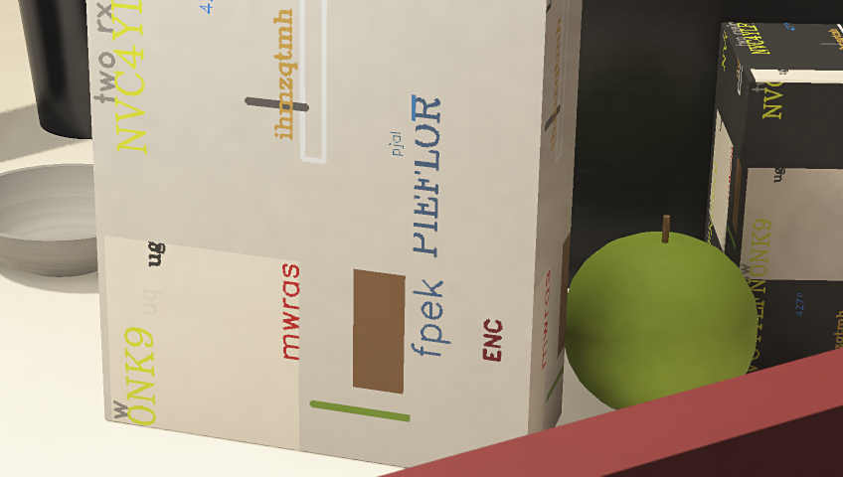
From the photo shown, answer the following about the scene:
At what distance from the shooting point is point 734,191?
792 mm

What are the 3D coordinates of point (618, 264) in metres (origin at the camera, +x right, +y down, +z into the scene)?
(0.072, 0.010, 0.751)

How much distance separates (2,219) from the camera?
914 mm

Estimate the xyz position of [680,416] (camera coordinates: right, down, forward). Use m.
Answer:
(0.050, 0.035, 0.400)

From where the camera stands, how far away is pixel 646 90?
849mm

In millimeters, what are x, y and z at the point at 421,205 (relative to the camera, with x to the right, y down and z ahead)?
(0, -11, 695)

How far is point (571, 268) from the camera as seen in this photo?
881mm

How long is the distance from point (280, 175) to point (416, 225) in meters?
0.050

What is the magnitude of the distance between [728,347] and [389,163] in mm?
146

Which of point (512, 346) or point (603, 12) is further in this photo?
point (603, 12)

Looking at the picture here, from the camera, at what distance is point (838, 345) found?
0.803 meters

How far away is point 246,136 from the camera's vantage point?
27.73 inches

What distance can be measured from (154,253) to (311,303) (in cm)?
6.0

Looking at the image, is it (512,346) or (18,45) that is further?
(18,45)

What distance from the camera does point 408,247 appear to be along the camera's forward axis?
0.702m

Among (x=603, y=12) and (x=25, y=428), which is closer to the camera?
(x=25, y=428)

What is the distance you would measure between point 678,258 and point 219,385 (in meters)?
0.172

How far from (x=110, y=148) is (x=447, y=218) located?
12.3 cm

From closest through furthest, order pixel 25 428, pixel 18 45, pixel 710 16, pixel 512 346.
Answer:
pixel 512 346, pixel 25 428, pixel 710 16, pixel 18 45

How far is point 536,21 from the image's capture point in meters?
0.660

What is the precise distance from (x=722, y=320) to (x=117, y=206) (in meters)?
0.219

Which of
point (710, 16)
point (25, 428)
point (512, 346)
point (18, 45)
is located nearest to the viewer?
point (512, 346)

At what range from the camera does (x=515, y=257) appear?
692 millimetres
